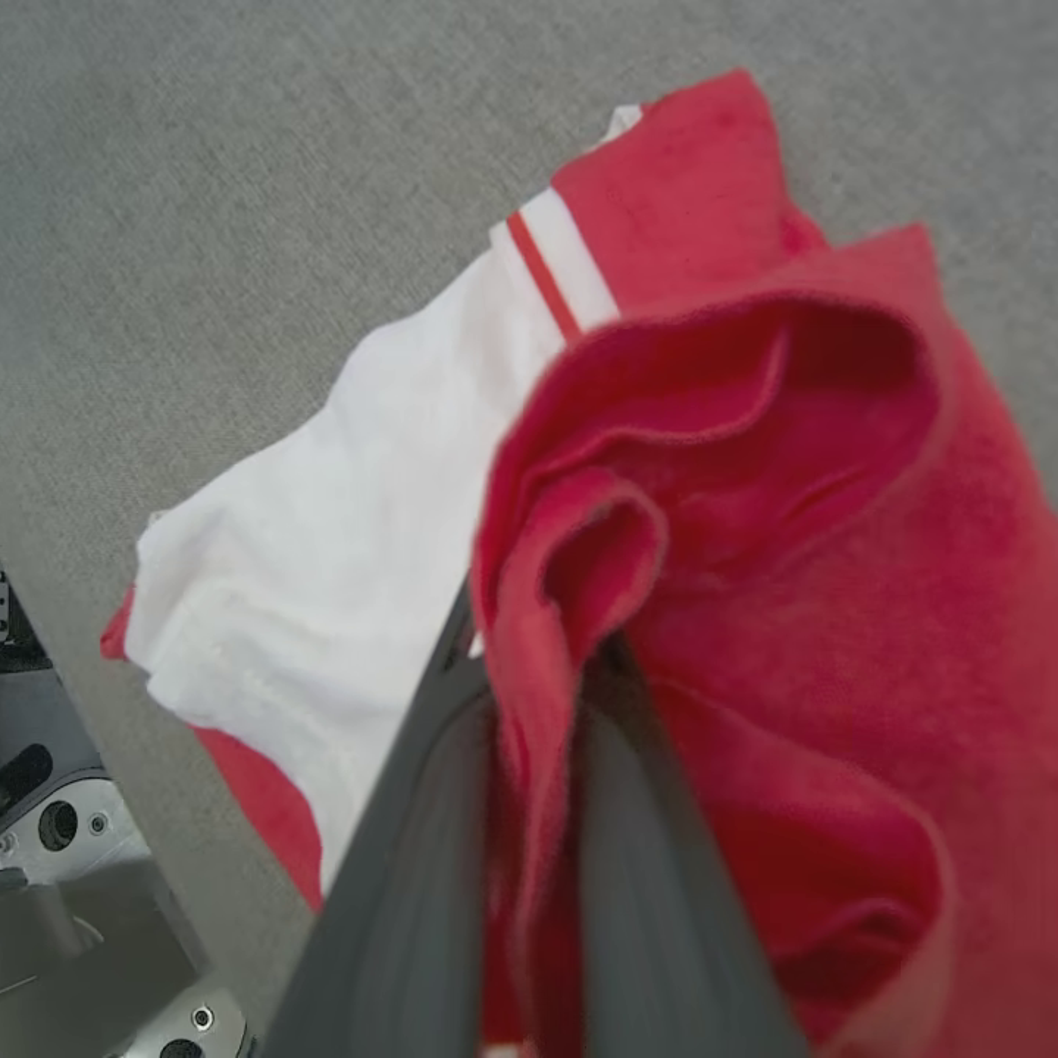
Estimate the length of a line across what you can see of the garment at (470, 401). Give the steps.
Real size ≈ 17.8 cm
Opposite edges: (207, 749), (716, 78)
Size in the image = √((716 − 207)² + (749 − 78)²) = 842 px
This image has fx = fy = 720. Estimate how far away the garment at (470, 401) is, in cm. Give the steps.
Distance from the camera = focal length × real size / size in the image = 720 × 17.8 / 842 = 15.2 cm
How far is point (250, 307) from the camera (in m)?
0.181
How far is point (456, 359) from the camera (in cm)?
14.4
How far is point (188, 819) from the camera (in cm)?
16.9
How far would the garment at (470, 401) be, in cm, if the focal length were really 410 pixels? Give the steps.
Distance from the camera = focal length × real size / size in the image = 410 × 17.8 / 842 = 8.7 cm
